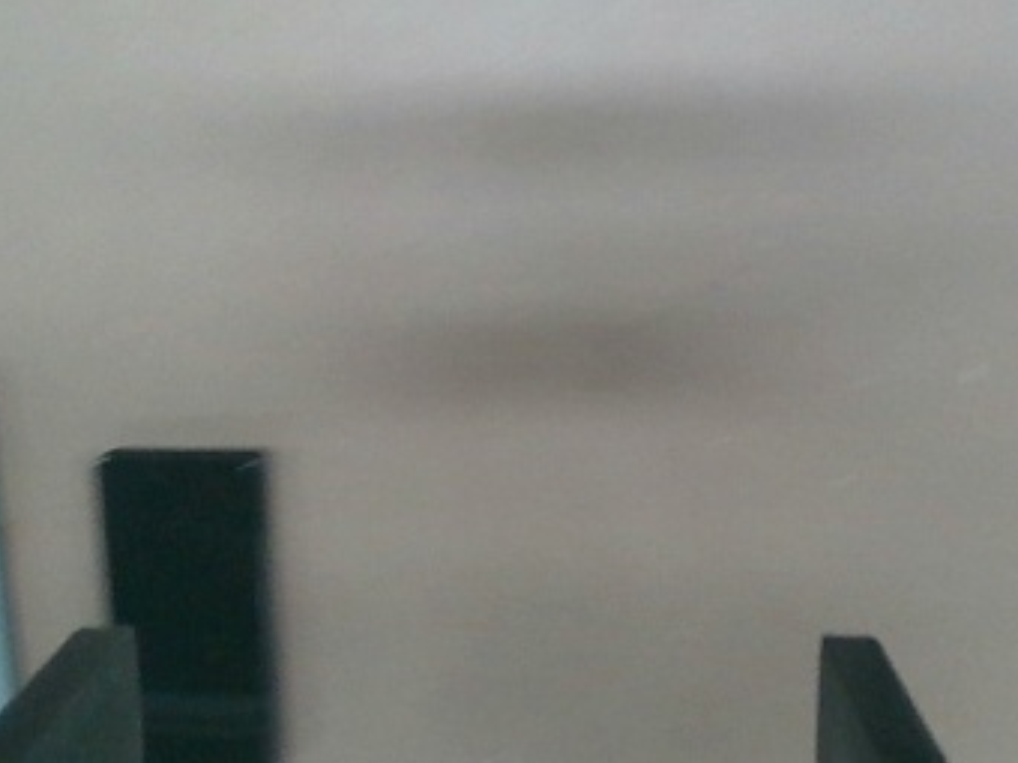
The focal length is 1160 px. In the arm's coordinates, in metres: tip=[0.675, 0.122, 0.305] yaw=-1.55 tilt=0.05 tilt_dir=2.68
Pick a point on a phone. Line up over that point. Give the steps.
Phone: at (190, 614)
Spot straight below the gripper: (551, 264)
Offset right in the picture ≈ -0.159 m
Offset up in the picture ≈ -0.153 m
Picture right, in the arm's axes = (cos(yaw), sin(yaw)) = (cos(-1.55), sin(-1.55)) = (0.021, -1.000)
Picture up, in the arm's axes = (-sin(yaw), cos(yaw)) = (1.000, 0.021)
Move = offset right · picture right + offset up · picture up = -0.159 · (0.021, -1.000) + (-0.153) · (1.000, 0.021) = (-0.156, 0.156) m
Goal = tip + move = (0.675, 0.122) + (-0.156, 0.156) = (0.519, 0.278) m
Distance to move = √((-0.156)² + 0.156²) = 0.221 m
Lined up to begin with (within 0.02 m)? 0.221 ≥ 0.02, so no
